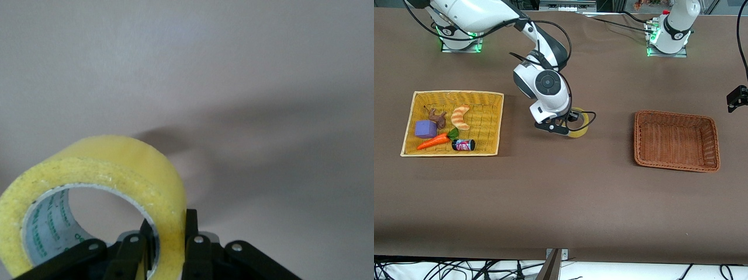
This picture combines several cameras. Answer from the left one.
From where the camera stands, is the spot at pixel (249, 187) or the tape near (116, 169) closer? Answer in JSON.
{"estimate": "tape near (116, 169)"}
So how far is the tape near (116, 169) from the spot at pixel (252, 165) in mm? Answer in JSON.
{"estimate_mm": 162}
how far is the spot at pixel (206, 121) from the spot at pixel (17, 213) in real life
(Unit: mm) Answer in JSON.
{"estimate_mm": 169}
Give me the direct distance from the spot at pixel (249, 187) to the spot at pixel (277, 44). (Unit: mm) Answer in JSON.
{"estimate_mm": 145}
Which of these two is further from the camera: the spot at pixel (277, 44), the spot at pixel (252, 165)? Answer in JSON.
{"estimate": "spot at pixel (252, 165)"}
Give me the difference in range between the spot at pixel (206, 121) and the spot at pixel (17, 213), the first being farther. (Unit: mm) Answer in JSON.
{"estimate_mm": 111}
camera to the spot at pixel (128, 19) distance pls
(Unit: mm) Answer in JSON.
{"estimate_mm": 215}
Measure the straight-line distance from the spot at pixel (275, 110) to the spot at pixel (128, 19). (Unit: mm) Answer in JSON.
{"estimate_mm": 167}
